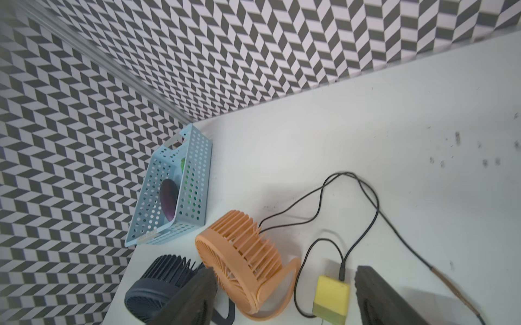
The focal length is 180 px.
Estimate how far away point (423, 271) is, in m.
0.212
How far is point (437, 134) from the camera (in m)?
0.262
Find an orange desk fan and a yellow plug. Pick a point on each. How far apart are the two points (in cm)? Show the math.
Orange desk fan: at (239, 259), depth ~ 21.9 cm
Yellow plug: at (331, 299), depth ~ 22.3 cm
Difference in the image plane ~ 12.1 cm
Depth difference = 22.3 - 21.9 = 0.4 cm
Distance = sqrt(difference in the image plane**2 + depth difference**2) = sqrt(12.1**2 + 0.4**2) = 12.1 cm
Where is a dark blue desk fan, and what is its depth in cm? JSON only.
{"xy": [157, 281], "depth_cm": 26.6}
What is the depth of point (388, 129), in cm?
30.0
